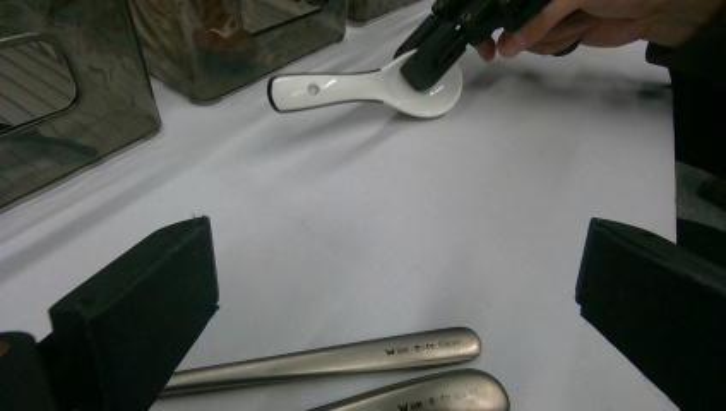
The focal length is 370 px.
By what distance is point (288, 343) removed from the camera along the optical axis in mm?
136

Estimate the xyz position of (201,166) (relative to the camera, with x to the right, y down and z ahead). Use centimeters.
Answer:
(-8.2, -2.0, 18.8)

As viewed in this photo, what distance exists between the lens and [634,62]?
0.374 metres

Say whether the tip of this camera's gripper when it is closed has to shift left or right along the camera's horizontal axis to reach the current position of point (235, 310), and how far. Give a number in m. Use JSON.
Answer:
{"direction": "left", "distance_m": 0.058}

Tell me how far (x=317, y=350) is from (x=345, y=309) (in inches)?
0.79

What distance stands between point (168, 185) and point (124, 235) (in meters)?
0.032

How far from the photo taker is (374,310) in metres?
0.150

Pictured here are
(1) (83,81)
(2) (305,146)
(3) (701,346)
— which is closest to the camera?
(3) (701,346)

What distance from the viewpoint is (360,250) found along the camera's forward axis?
16.9 centimetres

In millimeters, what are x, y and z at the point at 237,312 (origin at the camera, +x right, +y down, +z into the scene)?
(-48, 41, 141)

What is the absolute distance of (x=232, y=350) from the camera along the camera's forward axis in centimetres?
13.1

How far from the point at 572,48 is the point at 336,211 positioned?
0.724 feet

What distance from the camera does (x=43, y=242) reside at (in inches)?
5.82

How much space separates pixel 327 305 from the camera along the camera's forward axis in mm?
148

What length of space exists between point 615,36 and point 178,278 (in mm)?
312

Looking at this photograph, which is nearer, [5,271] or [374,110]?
[5,271]

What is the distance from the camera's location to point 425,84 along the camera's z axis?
232mm

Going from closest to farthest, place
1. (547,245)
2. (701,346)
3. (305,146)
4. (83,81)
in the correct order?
(701,346), (83,81), (547,245), (305,146)

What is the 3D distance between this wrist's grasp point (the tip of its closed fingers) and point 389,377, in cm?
5.8

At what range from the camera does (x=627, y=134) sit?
27.8cm

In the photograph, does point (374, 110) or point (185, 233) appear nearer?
point (185, 233)

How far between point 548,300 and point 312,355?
107 millimetres

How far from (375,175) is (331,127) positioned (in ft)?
0.153

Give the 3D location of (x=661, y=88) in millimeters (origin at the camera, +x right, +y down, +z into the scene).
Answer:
(277, -109, 342)

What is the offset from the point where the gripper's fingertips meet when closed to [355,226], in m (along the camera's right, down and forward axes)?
(-0.013, 0.003, 0.064)

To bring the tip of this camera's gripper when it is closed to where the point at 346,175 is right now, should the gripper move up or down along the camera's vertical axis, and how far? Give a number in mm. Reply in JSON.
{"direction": "up", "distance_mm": 24}

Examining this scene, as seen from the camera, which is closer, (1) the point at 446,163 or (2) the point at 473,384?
(2) the point at 473,384
